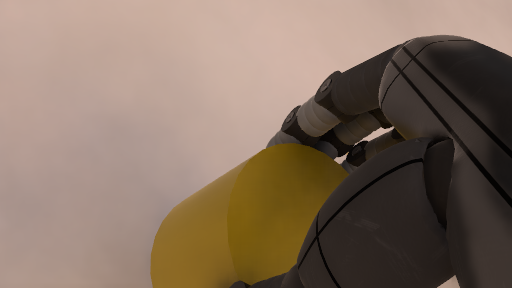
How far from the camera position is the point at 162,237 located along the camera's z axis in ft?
0.570

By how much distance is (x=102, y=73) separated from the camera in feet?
0.838

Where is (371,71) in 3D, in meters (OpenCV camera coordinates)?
(0.033, -0.020, 0.125)

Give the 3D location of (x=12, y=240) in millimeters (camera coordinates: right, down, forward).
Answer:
(-109, 43, 198)

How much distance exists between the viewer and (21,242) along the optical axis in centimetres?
19.9

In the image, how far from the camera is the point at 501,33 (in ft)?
2.171

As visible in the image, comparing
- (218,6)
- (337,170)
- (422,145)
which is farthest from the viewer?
(218,6)

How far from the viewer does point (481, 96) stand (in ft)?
0.244

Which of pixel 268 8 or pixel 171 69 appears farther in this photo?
pixel 268 8

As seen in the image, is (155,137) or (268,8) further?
(268,8)

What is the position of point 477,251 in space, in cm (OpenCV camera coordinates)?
(3.1, 1.5, 6.1)

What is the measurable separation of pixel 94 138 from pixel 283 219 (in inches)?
5.35

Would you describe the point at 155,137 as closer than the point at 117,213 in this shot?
No

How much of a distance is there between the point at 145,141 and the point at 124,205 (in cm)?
4.0

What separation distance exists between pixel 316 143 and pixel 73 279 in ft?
0.423

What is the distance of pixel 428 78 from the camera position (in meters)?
0.091

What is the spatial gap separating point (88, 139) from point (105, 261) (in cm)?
6.5

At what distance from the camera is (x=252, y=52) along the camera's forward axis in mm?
335

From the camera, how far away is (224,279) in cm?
13.3

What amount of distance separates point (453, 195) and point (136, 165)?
0.203 metres

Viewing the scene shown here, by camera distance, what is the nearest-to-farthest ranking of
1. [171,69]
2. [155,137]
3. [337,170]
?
[337,170], [155,137], [171,69]

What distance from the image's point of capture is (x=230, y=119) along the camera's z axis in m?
0.297

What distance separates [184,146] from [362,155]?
0.423 feet
